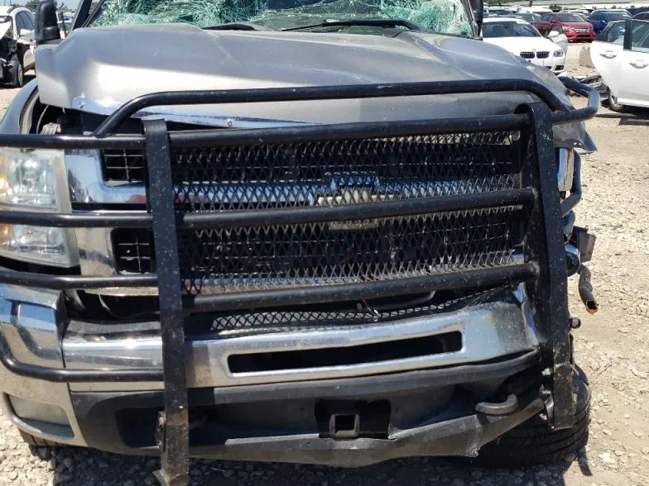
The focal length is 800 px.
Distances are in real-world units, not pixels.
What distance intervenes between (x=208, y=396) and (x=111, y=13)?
2.54m

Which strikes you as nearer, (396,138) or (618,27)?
(396,138)

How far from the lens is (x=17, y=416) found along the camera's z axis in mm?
2433

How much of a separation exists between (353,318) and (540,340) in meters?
0.56

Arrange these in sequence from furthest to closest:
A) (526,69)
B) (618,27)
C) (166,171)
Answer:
(618,27) → (526,69) → (166,171)

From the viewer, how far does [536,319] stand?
2344 mm

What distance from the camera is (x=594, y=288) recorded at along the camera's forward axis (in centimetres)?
494

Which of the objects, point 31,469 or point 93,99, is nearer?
point 93,99

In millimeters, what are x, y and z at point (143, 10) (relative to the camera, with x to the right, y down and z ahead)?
(-894, -1152, 3923)

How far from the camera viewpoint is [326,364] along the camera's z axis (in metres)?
2.20

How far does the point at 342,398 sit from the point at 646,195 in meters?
6.11

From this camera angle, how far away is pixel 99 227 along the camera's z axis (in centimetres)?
204

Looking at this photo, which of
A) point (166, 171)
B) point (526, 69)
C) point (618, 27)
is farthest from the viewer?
point (618, 27)

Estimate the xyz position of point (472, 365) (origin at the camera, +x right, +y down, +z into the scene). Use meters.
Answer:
(0.41, 0.34, 2.25)

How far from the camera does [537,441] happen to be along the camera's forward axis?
9.69 ft

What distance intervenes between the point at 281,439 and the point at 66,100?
117cm

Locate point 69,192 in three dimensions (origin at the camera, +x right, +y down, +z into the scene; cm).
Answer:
(-69, -14, 215)

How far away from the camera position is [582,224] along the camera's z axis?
6365mm

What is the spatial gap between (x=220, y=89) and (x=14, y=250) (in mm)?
755

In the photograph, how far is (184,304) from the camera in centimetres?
207

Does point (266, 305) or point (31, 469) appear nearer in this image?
point (266, 305)

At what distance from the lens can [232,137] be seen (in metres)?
2.09

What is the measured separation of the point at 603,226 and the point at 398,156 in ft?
14.8
